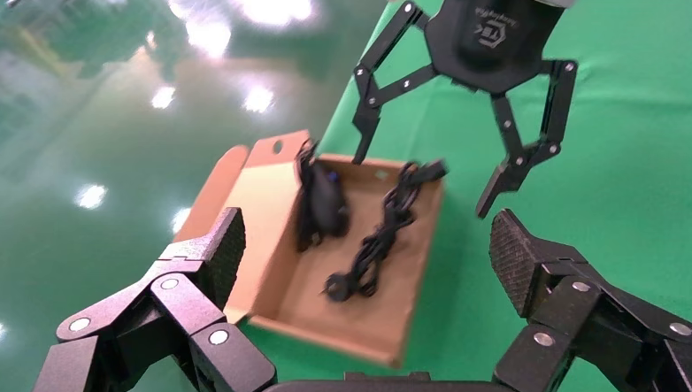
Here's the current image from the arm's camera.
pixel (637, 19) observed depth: 57.7 cm
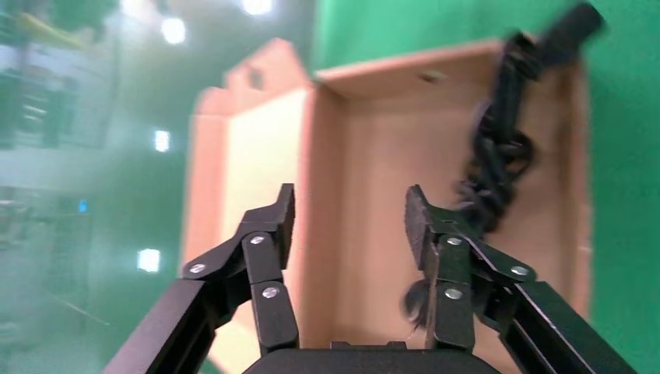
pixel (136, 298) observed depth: 47.9 cm
